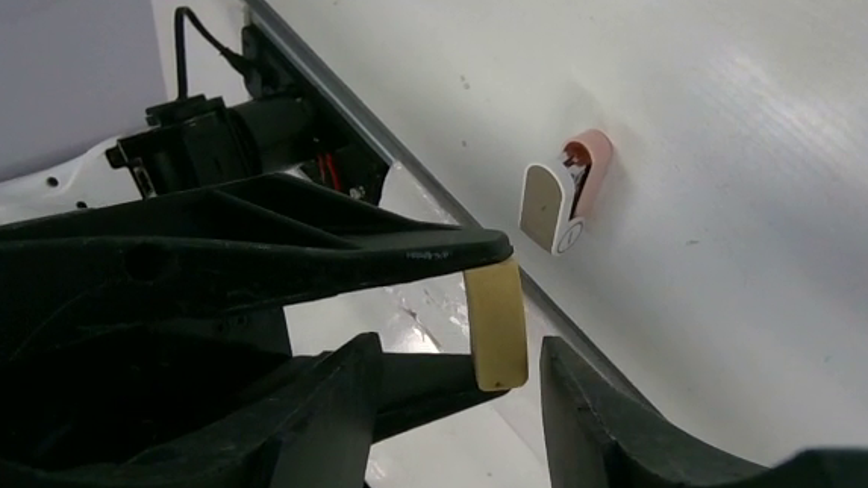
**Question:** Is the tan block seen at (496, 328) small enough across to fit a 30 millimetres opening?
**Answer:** yep

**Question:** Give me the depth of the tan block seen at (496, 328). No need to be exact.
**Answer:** Roughly 146 millimetres.

